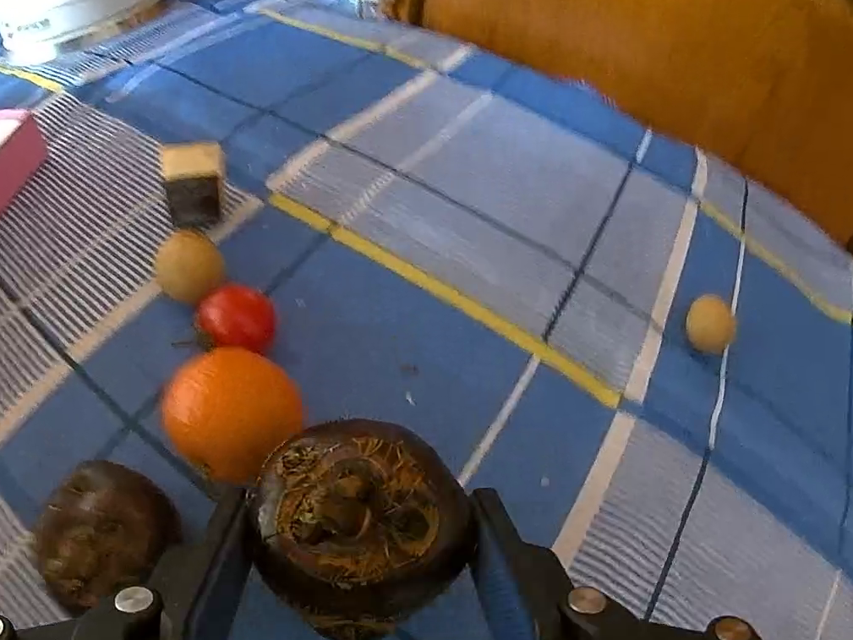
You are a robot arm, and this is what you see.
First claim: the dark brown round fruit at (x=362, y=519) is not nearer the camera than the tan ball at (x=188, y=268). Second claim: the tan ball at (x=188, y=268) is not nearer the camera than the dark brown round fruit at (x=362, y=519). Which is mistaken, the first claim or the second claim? The first claim.
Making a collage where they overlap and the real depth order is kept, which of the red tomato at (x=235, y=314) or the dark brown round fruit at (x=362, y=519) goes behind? The red tomato.
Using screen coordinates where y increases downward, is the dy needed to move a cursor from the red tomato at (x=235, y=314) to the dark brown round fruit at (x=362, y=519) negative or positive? Positive.
